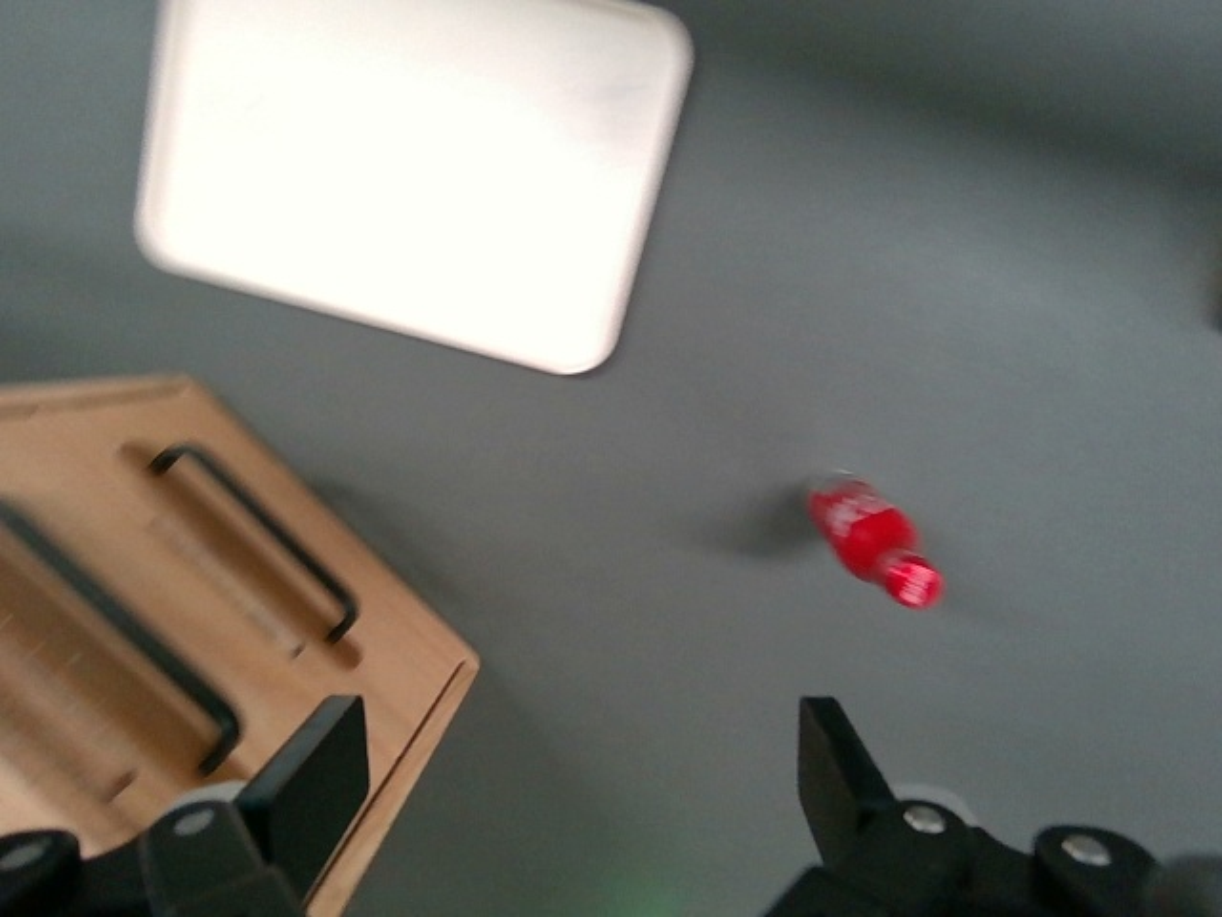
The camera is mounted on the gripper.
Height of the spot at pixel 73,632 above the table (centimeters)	27.2
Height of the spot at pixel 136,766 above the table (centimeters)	30.0
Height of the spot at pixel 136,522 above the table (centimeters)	17.3
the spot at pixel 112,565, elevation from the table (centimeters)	21.3
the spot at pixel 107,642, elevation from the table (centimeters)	26.3
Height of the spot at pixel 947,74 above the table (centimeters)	0.0
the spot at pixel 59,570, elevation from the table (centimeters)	25.2
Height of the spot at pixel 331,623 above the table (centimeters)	11.1
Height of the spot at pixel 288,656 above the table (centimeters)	16.7
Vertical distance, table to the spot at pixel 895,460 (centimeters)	0.0
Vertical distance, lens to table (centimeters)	58.5
